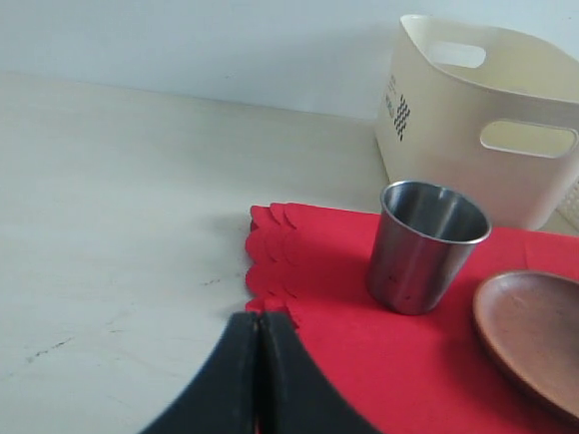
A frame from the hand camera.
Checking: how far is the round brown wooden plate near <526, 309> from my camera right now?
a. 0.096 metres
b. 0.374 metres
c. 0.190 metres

b. 0.374 metres

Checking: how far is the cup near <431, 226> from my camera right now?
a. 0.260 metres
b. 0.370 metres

b. 0.370 metres

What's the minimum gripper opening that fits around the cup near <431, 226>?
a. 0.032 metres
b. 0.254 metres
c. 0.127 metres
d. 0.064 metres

d. 0.064 metres

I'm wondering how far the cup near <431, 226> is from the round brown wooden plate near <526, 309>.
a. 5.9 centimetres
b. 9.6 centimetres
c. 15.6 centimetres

b. 9.6 centimetres

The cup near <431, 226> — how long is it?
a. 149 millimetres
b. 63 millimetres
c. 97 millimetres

c. 97 millimetres

